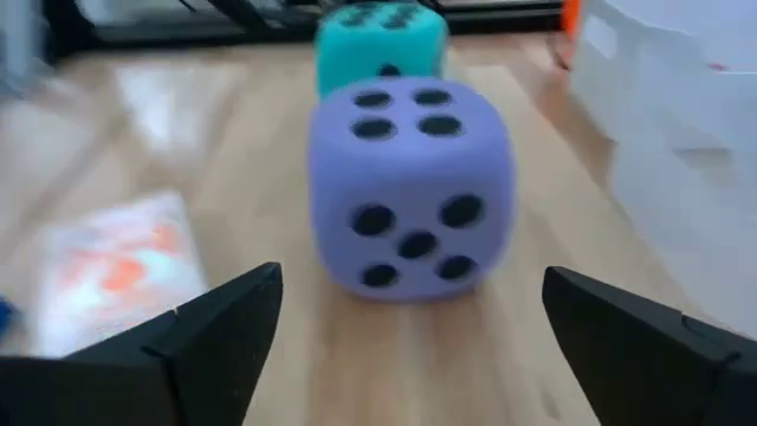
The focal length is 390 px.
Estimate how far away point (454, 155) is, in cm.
13.8
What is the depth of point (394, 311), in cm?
17.9
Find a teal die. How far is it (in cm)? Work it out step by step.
Pixel: (382, 39)
Edge pixels: (317, 54), (447, 30)
Span in the image = sqrt((447 - 317)**2 + (54 - 30)**2) = 132 px
Actual span ~ 8.4 cm
Distance from the camera = focal length * actual span / span in the image = 390 * 8.4 / 132 = 24.8 cm
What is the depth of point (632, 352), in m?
0.075
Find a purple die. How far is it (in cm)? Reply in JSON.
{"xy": [411, 163], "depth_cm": 13.6}
